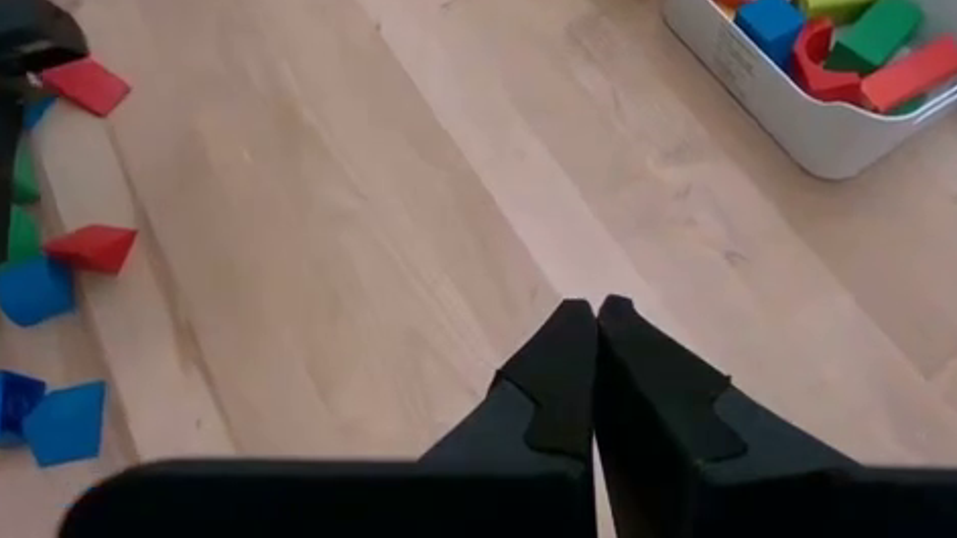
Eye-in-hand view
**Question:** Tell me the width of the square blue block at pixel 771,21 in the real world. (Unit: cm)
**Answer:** 3.6 centimetres, roughly.

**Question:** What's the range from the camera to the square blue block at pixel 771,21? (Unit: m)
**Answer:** About 0.384 metres from the camera.

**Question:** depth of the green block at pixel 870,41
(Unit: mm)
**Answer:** Looks like 413 millimetres.

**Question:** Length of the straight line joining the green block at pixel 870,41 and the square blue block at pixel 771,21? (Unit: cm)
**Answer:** Best guess: 7.9 centimetres.

